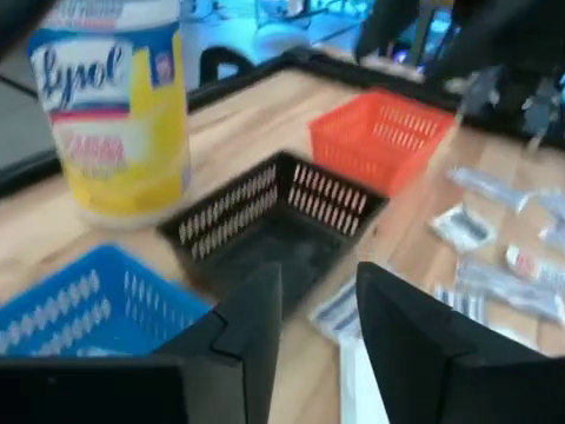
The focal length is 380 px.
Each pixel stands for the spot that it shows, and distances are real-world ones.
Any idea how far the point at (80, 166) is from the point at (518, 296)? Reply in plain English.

The distance separating the point at (80, 166) and the point at (518, 296) is roughly 378 millimeters.

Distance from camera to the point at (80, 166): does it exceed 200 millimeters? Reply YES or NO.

YES

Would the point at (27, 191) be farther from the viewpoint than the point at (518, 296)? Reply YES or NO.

YES

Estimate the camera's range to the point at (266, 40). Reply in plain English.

From the look of it, the point at (266, 40) is 3852 millimeters from the camera.

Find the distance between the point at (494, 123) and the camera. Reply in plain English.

From the lens, the point at (494, 123) is about 561 millimeters away.

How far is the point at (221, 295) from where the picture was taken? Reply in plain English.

The point at (221, 295) lies at roughly 299 millimeters from the camera.

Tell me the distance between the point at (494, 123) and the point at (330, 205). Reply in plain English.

The 3D distance between the point at (494, 123) and the point at (330, 205) comes to 362 millimeters.

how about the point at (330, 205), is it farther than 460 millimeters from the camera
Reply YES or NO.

NO

